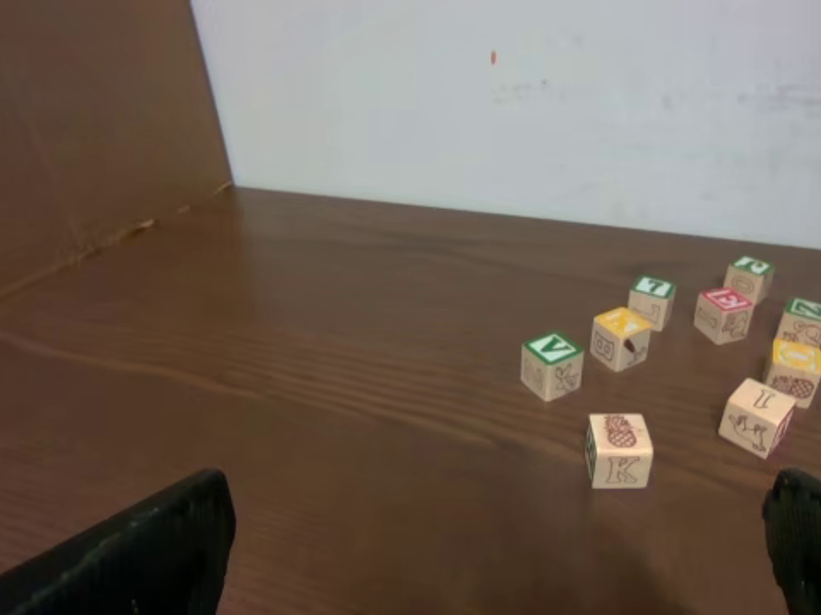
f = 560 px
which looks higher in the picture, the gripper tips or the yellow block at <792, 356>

the yellow block at <792, 356>

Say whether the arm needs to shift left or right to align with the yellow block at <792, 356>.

right

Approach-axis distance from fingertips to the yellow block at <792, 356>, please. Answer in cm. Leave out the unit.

23.9

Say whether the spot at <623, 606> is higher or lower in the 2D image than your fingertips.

lower

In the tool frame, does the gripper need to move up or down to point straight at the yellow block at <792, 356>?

down

